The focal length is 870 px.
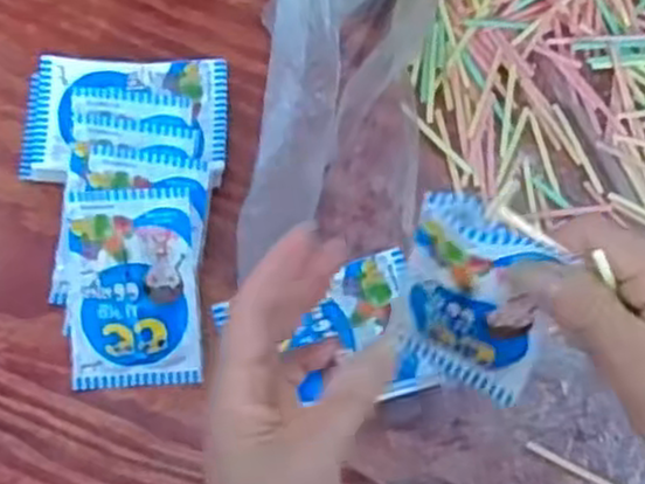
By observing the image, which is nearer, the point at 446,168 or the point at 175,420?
the point at 175,420

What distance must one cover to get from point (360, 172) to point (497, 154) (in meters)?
0.089

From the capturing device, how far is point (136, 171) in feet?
1.535

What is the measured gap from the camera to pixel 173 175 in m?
0.468

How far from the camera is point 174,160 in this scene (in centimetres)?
47.0

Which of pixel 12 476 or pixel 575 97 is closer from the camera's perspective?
pixel 12 476

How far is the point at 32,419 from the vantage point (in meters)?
0.461

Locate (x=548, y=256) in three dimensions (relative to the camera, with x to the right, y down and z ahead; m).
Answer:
(0.084, 0.005, 0.324)

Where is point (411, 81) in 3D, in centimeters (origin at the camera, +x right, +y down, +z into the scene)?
(5.5, -9.8, 53.4)

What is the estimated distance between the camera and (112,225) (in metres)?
0.458

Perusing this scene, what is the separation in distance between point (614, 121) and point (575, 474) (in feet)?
0.708

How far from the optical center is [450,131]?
0.525m

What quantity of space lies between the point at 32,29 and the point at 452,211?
0.337 meters

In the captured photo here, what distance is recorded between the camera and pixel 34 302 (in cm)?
48.3

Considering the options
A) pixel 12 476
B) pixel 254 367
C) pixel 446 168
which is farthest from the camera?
pixel 446 168

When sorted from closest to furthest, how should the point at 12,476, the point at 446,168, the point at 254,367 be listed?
the point at 254,367, the point at 12,476, the point at 446,168

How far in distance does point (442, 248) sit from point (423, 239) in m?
0.010

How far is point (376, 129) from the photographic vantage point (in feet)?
1.660

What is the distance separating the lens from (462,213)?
334 mm

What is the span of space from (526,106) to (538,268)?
0.227 m

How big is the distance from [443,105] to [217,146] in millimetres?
141

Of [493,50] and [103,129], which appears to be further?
[493,50]

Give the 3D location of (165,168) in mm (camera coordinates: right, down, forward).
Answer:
(-84, -39, 469)
